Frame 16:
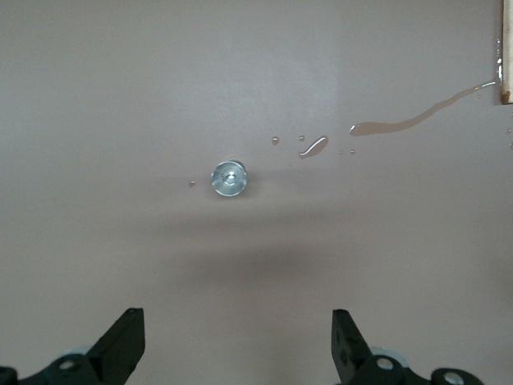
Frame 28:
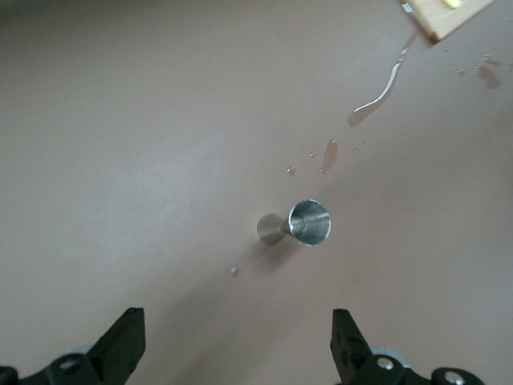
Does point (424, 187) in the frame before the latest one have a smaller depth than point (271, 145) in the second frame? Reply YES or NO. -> NO.
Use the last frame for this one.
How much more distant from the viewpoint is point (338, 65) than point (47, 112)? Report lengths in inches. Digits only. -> 5.6
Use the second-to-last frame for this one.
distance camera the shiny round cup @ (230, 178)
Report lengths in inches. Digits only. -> 21.5
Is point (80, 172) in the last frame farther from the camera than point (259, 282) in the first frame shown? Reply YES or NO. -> NO.
